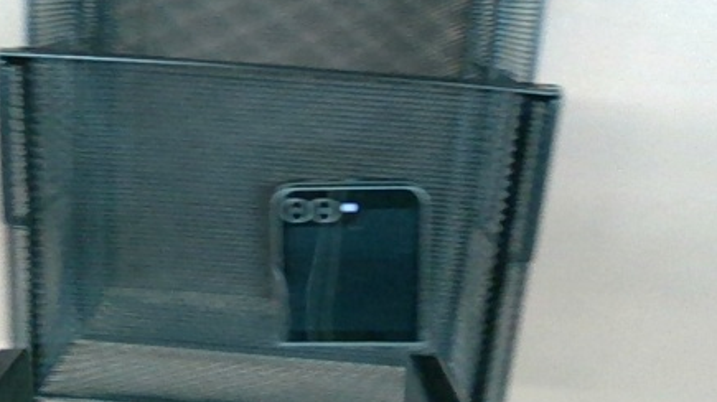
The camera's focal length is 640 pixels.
How far must I push the gripper forward so the fingertips line up with the phone at (348, 264)?
1: 84 millimeters 2: 236 millimeters 3: 396 millimeters 4: 141 millimeters
Answer: 4
Lateral shift needed to align the end effector with the phone at (348, 264)?
1: right by 52 millimeters 2: left by 52 millimeters
Answer: 1
